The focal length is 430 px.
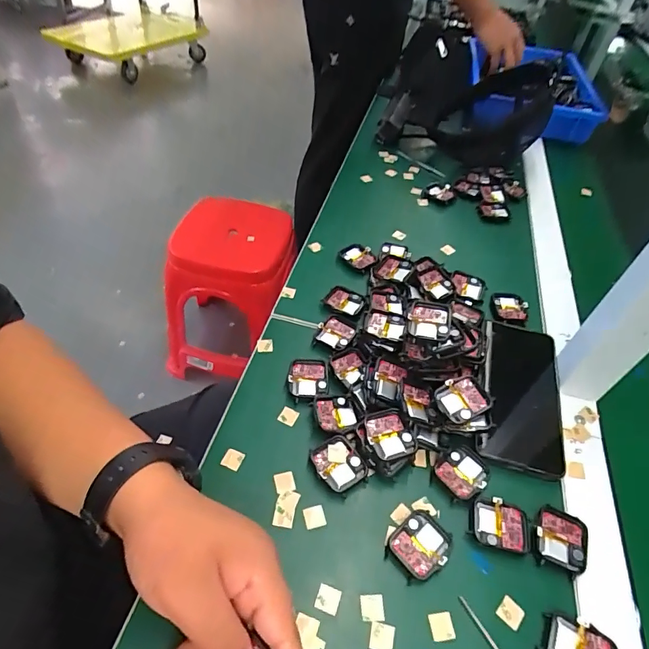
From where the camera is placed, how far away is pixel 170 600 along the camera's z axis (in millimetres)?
233

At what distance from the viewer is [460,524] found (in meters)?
0.338

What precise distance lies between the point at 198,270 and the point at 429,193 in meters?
0.547

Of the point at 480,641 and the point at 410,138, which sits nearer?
the point at 480,641

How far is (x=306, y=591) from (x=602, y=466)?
284 millimetres

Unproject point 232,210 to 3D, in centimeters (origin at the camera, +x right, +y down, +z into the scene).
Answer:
(-23.3, -28.7, 109.5)

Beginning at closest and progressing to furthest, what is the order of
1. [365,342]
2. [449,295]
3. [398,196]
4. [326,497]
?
[326,497], [365,342], [449,295], [398,196]

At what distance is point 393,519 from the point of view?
0.341m

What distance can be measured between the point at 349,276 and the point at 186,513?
0.331 m

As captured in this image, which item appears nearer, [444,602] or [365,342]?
[444,602]

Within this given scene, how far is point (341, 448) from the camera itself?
367mm

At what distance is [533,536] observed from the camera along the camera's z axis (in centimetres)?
33.3

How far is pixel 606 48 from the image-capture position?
1.854m

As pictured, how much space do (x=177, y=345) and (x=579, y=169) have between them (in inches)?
41.47

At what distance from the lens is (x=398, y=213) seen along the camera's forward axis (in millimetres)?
650

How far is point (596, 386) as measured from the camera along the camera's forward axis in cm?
41.3

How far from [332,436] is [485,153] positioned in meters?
0.582

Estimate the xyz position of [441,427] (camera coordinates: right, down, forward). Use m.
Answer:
(0.100, 0.089, 0.374)

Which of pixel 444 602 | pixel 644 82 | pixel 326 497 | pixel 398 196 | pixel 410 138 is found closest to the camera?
pixel 444 602

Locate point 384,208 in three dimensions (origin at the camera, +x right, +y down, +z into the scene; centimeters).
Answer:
(9.2, -17.7, 66.2)

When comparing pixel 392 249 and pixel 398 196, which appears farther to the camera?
pixel 398 196

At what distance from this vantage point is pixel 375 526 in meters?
0.337

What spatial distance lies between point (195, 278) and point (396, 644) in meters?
0.822
